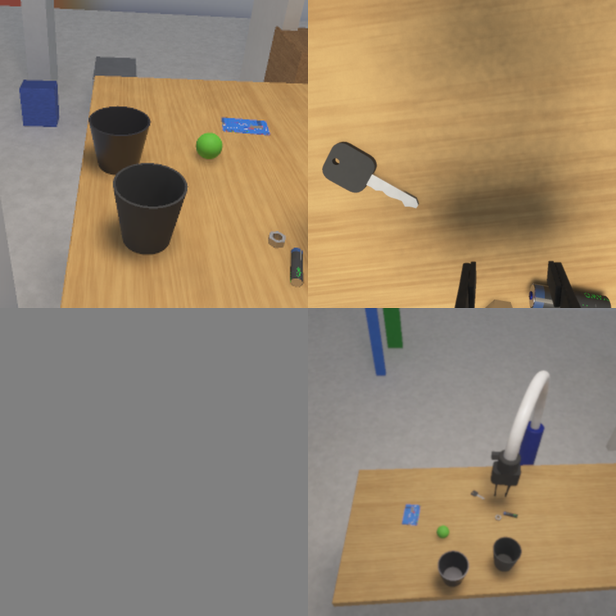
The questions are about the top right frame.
The battery: offset from the fingertips, in the hand frame? Use a full sentence.
The arm brings its fingertips to the battery by translating the gripper 0.024 m right, 0.049 m down and 0.027 m forward.
How far away from the fingertips is the key? Tell me briefly.
Straight-line range from the fingertips to the key: 0.097 m.
